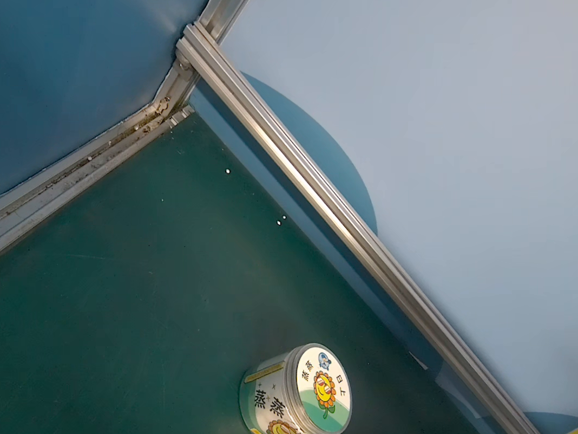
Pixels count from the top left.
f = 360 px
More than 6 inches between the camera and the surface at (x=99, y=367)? yes
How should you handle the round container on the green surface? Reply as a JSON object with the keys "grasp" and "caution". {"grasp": "grip it around its sides", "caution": "hold it steady and avoid squeezing too hard or pulling on the lid"}
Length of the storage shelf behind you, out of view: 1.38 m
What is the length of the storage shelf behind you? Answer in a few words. 1.38 m
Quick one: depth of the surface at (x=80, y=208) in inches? 13.3 inches
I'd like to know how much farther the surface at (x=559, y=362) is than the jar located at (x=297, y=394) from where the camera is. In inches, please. 11.4 inches
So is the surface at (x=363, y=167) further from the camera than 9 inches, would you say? yes
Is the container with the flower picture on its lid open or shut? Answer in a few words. It looks shut.
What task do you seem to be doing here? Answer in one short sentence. The task isn't clear, but it may involve the decorated container on the green surface.
